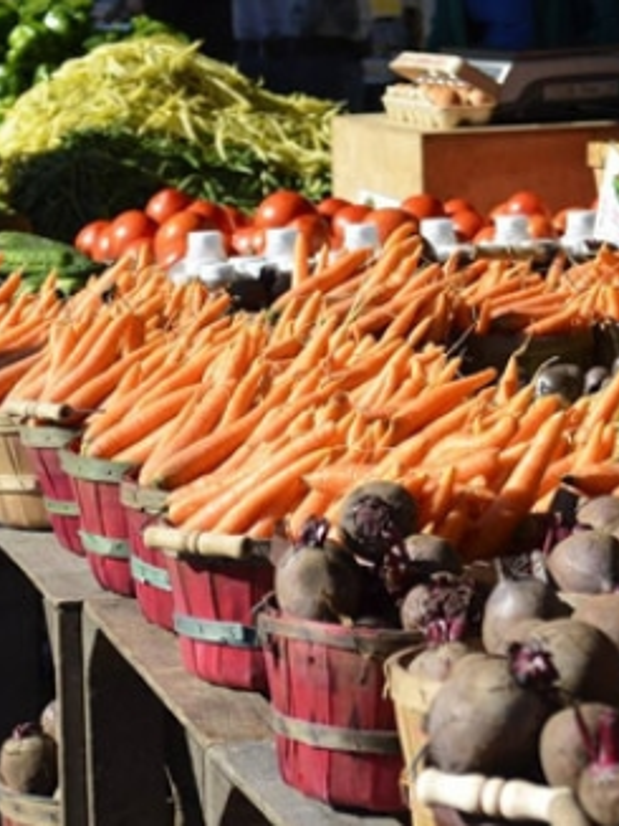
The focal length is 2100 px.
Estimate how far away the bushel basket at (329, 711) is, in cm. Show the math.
Edge pixels: (339, 623), (339, 809)
Real span ≈ 19.2 cm
Span in pixels = 809 - 623 = 186 px
Distance from the camera = focal length × real span / span in pixels = 2100 × 19.2 / 186 = 216.8 cm
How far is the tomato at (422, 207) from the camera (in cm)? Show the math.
Edge pixels: (401, 208), (441, 202)
Real span ≈ 10.1 cm
Span in pixels = √((441 - 401)² + (208 - 202)²) = 40 px
Distance from the camera = focal length × real span / span in pixels = 2100 × 10.1 / 40 = 530.2 cm
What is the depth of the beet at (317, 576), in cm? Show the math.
Edge pixels: (319, 518), (319, 621)
Real span ≈ 10.6 cm
Span in pixels = 621 - 518 = 103 px
Distance from the camera = focal length × real span / span in pixels = 2100 × 10.6 / 103 = 216.1 cm
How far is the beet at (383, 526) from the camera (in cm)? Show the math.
Edge pixels: (346, 546), (409, 491)
Real span ≈ 9.1 cm
Span in pixels = √((409 - 346)² + (546 - 491)²) = 84 px
Distance from the camera = focal length × real span / span in pixels = 2100 × 9.1 / 84 = 227.5 cm
